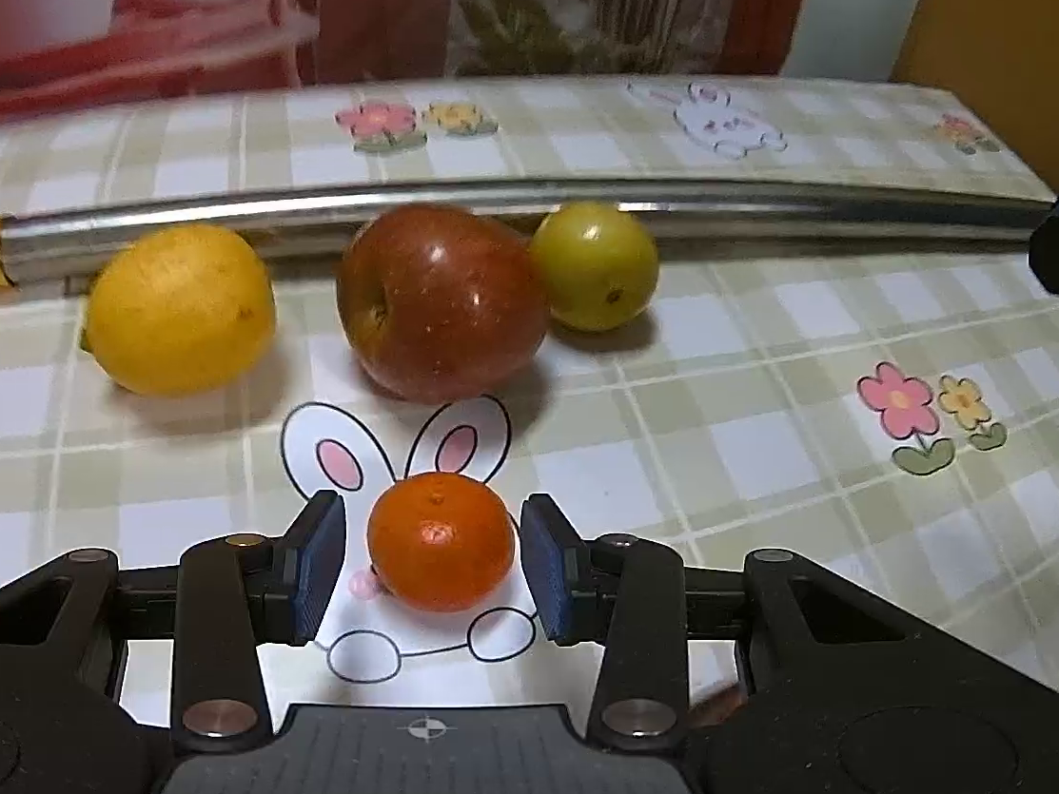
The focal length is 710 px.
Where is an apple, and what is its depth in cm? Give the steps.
Location: (440, 291)
Endpoints: (405, 206), (475, 395)
Apparent span = sqrt((475 - 405)^2 + (395 - 206)^2) = 202 px
Real span ≈ 6.1 cm
Distance = focal length * real span / apparent span = 710 * 6.1 / 202 = 21.4 cm
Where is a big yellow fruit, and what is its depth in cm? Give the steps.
Location: (181, 308)
Endpoints: (162, 230), (194, 391)
Apparent span = sqrt((194 - 162)^2 + (391 - 230)^2) = 164 px
Real span ≈ 5.0 cm
Distance = focal length * real span / apparent span = 710 * 5.0 / 164 = 21.6 cm
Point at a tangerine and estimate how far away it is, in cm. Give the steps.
Location: (440, 531)
Endpoints: (441, 472), (441, 611)
Apparent span = 611 - 472 = 139 px
Real span ≈ 3.6 cm
Distance = focal length * real span / apparent span = 710 * 3.6 / 139 = 18.4 cm
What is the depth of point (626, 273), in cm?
23.8
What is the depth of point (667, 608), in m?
0.08
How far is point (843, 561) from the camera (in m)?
0.20
